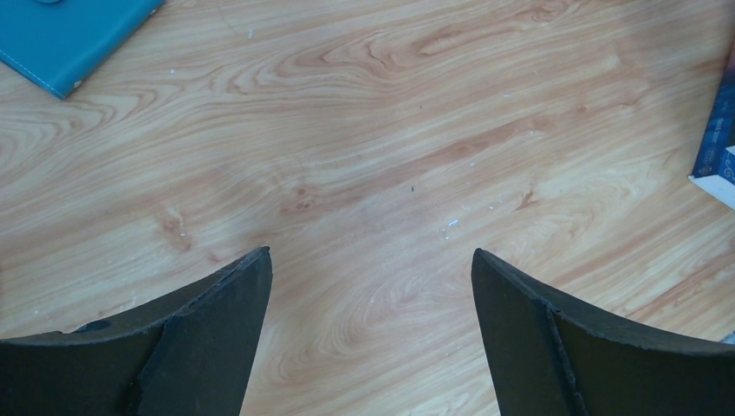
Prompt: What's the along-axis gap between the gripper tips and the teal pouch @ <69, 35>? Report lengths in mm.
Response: About 161 millimeters along the axis.

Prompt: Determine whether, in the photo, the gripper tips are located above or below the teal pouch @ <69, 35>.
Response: The gripper tips appear below the teal pouch @ <69, 35> in the photo.

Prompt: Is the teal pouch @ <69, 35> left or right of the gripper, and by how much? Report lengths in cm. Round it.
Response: About 20 centimeters to the left.

